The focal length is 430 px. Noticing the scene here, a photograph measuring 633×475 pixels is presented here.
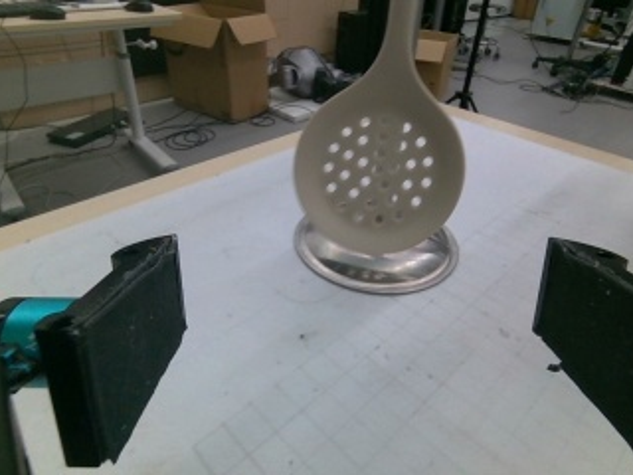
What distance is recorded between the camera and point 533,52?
13.274 ft

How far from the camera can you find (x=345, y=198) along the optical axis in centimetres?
27.3

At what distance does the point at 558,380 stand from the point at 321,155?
0.697 ft

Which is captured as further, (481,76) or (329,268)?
(481,76)

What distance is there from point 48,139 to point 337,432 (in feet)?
7.545

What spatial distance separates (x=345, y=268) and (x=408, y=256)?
0.060 m

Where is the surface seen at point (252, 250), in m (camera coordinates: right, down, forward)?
(-0.057, 0.011, 0.381)

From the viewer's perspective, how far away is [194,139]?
2137 mm

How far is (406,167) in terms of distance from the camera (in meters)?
0.264

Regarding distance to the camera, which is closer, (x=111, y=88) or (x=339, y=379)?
(x=339, y=379)

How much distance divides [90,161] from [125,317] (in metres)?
2.092

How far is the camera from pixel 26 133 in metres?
2.107

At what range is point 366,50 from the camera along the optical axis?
2.966 m

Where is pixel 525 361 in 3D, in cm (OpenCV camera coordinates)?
(14.2, 8.4, 29.1)

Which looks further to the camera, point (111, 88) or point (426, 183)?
point (111, 88)

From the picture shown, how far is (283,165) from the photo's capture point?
52.0 cm

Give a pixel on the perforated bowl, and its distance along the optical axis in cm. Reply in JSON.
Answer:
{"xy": [378, 169], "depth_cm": 26.9}

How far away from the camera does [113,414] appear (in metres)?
0.065
